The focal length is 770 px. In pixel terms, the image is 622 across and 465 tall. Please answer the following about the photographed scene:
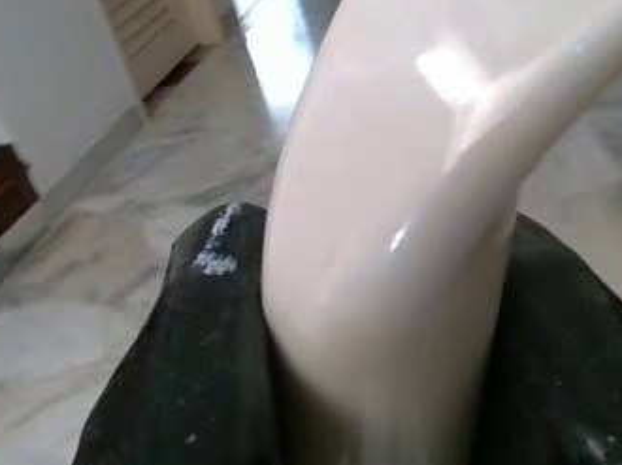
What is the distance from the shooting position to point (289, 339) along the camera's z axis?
63 millimetres

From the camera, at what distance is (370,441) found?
6.7cm

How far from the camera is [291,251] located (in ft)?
0.205

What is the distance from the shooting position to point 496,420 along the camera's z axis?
0.224 ft

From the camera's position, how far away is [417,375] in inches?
2.46

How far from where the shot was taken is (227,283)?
7.0 centimetres

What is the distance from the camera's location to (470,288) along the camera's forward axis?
5.9cm

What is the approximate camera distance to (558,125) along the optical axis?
0.060 metres

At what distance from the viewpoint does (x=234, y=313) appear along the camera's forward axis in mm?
66
